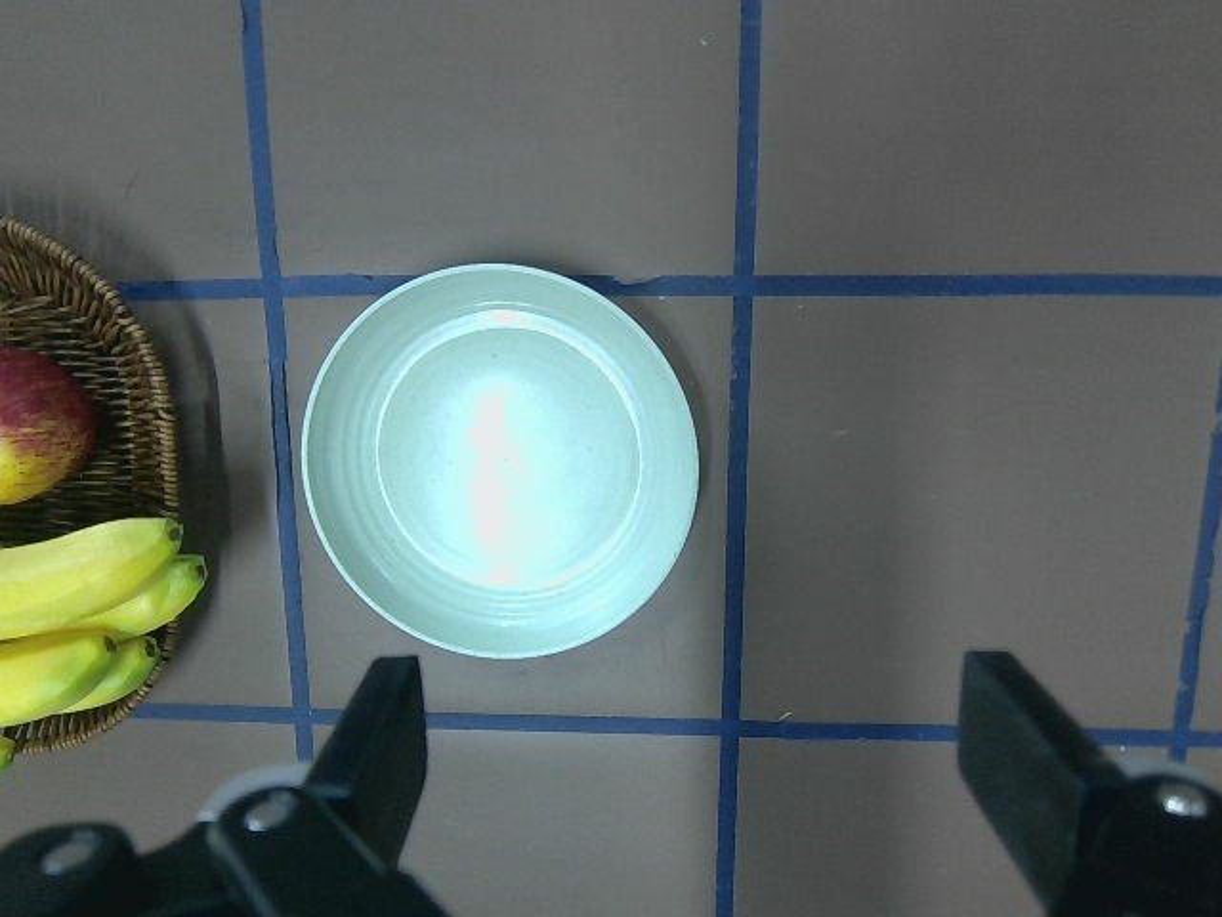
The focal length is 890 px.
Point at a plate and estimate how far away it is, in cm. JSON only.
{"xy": [503, 463], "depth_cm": 45.5}
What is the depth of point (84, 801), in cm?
51.5
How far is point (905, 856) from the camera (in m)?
0.490
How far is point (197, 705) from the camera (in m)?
0.499
